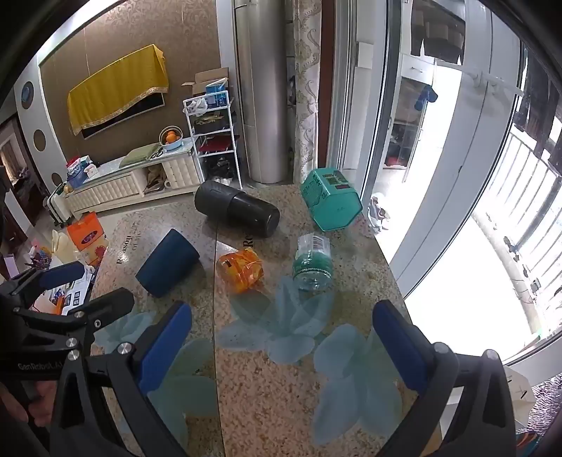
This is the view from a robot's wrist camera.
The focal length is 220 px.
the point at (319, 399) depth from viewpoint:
9.4 inches
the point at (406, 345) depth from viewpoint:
2.8 inches
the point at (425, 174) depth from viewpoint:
67.9 inches
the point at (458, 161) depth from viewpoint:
16.5 inches
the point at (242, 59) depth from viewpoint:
41.1 inches
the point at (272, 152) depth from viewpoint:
62.1 inches
